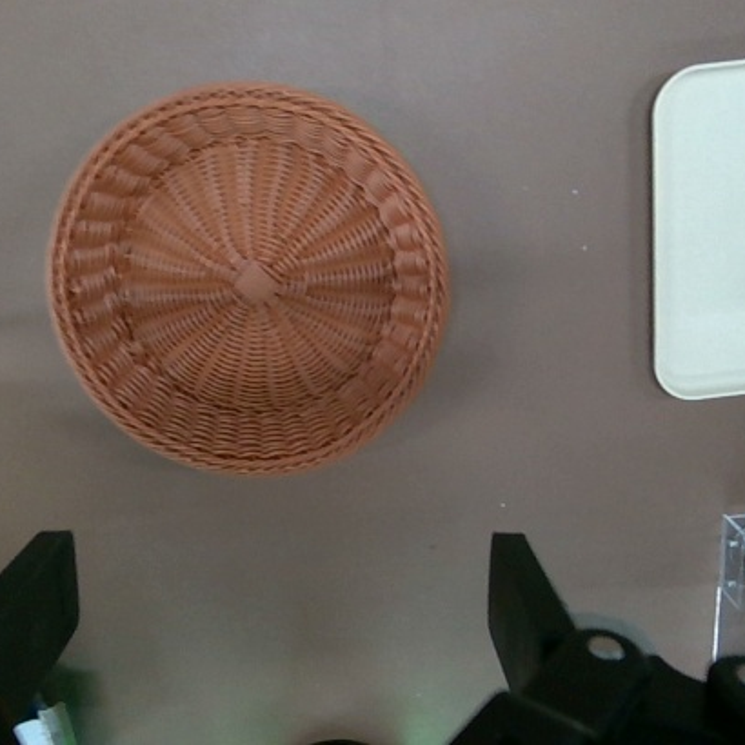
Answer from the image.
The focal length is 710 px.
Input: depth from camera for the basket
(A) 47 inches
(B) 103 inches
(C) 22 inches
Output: C
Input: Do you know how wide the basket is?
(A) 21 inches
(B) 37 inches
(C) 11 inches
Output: C
